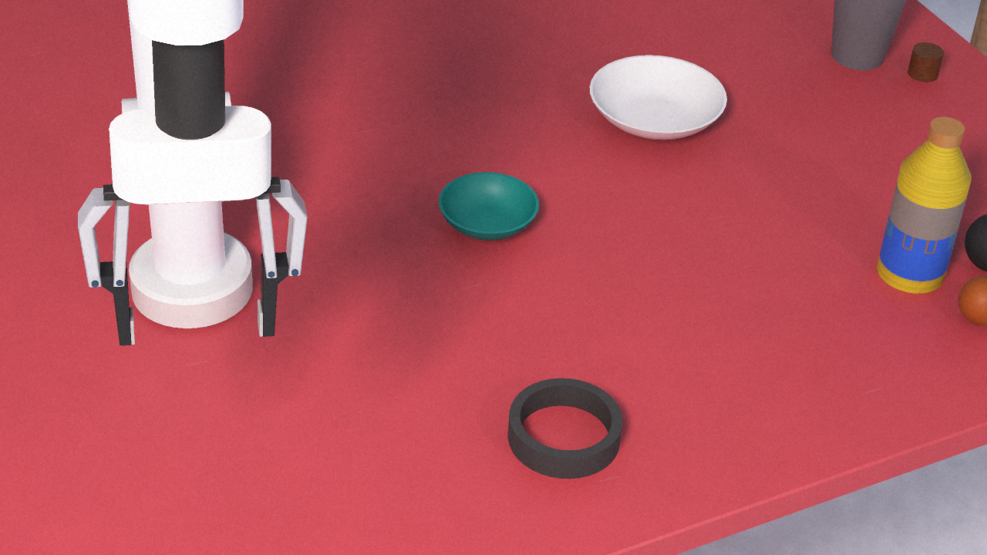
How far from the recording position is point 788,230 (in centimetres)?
170.6

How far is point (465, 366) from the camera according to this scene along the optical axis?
153.9cm

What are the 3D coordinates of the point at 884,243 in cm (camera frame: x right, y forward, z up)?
(36.2, 164.0, 3.2)

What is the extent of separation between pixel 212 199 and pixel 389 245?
0.597 meters

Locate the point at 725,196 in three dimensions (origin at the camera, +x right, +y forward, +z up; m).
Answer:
(0.229, 1.743, 0.080)

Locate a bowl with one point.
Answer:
(488, 205)

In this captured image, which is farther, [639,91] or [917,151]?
[639,91]

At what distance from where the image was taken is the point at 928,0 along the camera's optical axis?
3644 mm

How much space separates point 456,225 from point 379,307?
0.376ft

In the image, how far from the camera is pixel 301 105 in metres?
1.830

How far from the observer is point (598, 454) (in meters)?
1.434

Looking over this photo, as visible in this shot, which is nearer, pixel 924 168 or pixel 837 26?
pixel 924 168

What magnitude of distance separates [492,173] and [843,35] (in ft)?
1.493

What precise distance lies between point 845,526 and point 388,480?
49.26 inches

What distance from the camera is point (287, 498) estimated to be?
4.633 ft

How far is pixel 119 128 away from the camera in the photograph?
3.440ft

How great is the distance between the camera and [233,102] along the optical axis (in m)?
1.829
